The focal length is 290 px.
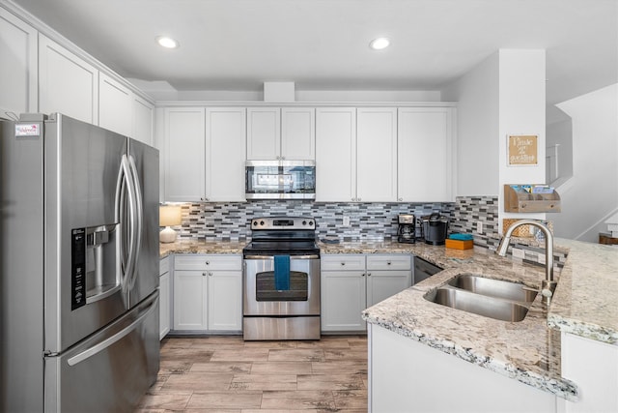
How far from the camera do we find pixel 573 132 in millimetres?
4191

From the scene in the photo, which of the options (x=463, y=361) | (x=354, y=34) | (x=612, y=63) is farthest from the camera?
(x=612, y=63)

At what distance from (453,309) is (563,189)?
4576 mm

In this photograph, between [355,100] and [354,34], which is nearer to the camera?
[354,34]

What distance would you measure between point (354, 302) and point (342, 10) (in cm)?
247

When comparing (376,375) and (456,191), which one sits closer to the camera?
(376,375)

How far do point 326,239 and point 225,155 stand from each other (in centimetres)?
149

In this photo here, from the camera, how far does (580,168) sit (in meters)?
4.25

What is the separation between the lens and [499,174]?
2473 mm

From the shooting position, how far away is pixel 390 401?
1.12m

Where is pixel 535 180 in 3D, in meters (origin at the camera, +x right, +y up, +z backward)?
(1.96, 0.23, -2.48)

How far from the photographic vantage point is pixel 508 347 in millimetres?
903

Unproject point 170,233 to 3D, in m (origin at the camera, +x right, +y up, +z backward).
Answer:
(-1.54, -0.30, -3.17)

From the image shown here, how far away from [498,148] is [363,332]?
6.97 feet

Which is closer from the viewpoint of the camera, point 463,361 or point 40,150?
point 463,361

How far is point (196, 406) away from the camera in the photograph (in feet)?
6.26

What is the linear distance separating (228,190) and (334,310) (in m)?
1.68

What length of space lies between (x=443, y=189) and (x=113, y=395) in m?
3.25

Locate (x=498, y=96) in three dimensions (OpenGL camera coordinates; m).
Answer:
(1.64, 0.95, -2.47)

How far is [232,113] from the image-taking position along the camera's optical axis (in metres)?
3.08

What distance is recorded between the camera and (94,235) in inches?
58.6

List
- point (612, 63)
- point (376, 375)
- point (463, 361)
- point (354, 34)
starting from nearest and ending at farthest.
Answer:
point (463, 361)
point (376, 375)
point (354, 34)
point (612, 63)

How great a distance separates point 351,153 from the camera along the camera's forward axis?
313 cm
